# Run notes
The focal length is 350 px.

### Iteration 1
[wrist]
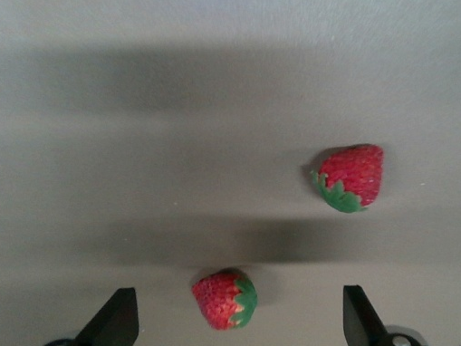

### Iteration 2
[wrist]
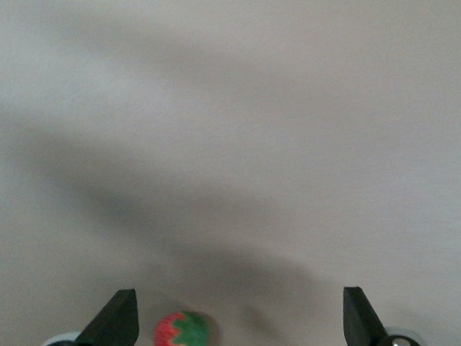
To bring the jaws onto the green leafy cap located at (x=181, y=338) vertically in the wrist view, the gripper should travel five centimetres down.
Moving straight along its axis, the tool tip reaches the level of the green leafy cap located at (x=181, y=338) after five centimetres.
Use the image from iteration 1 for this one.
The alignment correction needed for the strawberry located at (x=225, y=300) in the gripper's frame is one centimetre left and two centimetres down.
